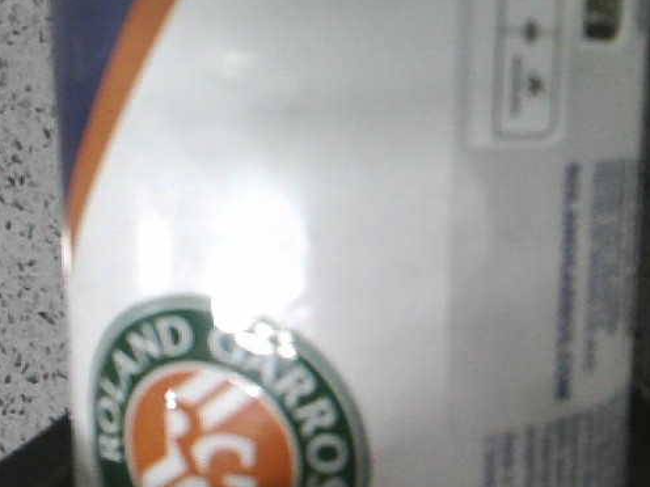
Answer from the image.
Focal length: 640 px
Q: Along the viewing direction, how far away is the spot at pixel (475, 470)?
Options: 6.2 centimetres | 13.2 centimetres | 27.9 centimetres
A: 6.2 centimetres
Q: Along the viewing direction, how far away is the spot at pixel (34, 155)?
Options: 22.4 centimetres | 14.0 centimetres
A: 14.0 centimetres
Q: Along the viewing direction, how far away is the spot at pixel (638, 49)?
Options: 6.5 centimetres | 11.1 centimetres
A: 6.5 centimetres
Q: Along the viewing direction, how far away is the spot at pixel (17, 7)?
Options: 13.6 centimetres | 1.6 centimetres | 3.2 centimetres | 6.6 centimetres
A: 13.6 centimetres
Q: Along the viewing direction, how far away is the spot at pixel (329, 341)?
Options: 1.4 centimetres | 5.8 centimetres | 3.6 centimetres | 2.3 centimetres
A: 5.8 centimetres
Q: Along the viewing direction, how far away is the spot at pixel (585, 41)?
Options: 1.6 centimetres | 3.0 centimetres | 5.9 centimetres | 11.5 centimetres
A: 5.9 centimetres
